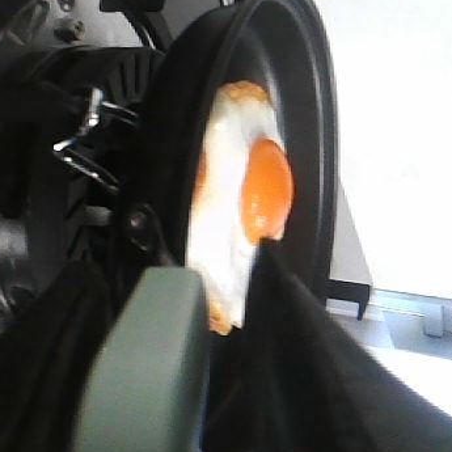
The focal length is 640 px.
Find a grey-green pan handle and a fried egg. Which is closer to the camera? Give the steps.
Grey-green pan handle: pixel (134, 440), depth: about 7.6 cm
Fried egg: pixel (243, 201), depth: about 22.2 cm
Comparison: 7.6 < 22.2
Closer to the camera: grey-green pan handle
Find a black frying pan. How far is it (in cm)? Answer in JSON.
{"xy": [265, 38], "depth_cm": 24.2}
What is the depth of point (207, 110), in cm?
16.4
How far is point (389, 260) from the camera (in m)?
1.027
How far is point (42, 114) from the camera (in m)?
0.147
